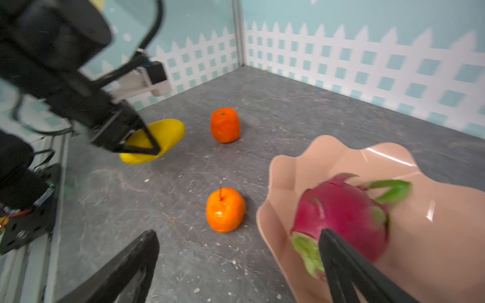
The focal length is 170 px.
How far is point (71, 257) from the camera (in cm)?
26.1
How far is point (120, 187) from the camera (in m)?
0.352
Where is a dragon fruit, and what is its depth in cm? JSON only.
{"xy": [336, 206], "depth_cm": 17.4}
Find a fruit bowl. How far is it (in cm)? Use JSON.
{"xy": [432, 260], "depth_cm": 19.2}
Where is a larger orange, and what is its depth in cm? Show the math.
Position in the image: (226, 205)
Opposite edges: (206, 210), (244, 210)
Size in pixels = 244 - 206 = 38 px
True size ≈ 5.8 cm
Distance = focal length · true size / size in pixels = 170 · 5.8 / 38 = 25.9 cm
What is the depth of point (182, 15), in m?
0.625
